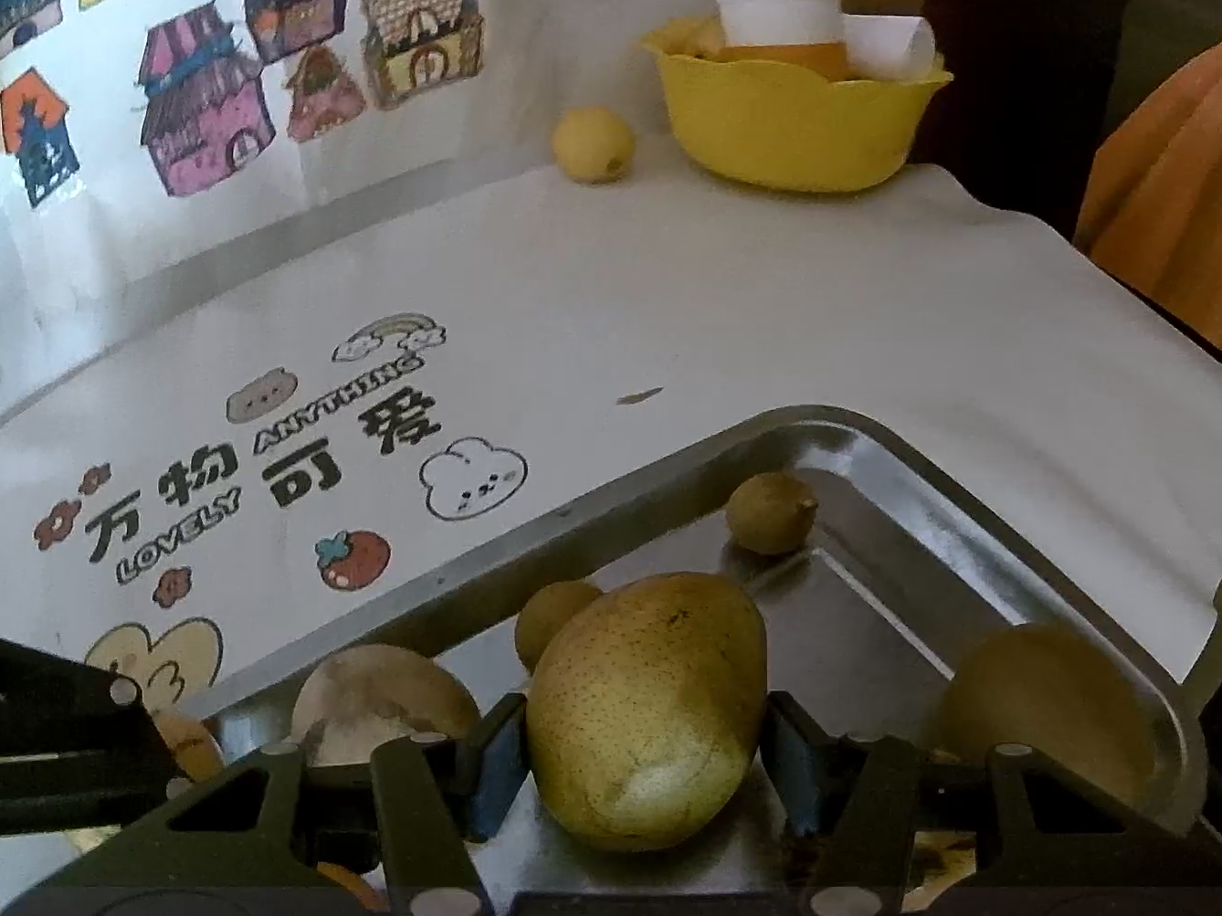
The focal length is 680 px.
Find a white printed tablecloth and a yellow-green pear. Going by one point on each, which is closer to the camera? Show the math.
White printed tablecloth: at (549, 300), depth: about 32.4 cm
Yellow-green pear: at (649, 720), depth: about 11.4 cm
Compare the depths: 11.4 < 32.4
Closer: yellow-green pear
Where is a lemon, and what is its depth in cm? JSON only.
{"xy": [595, 144], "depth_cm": 39.1}
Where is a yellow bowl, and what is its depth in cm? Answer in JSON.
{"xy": [795, 117], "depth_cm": 33.4}
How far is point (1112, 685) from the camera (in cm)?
13.3
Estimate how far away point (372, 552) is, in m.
0.226
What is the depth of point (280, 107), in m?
0.290
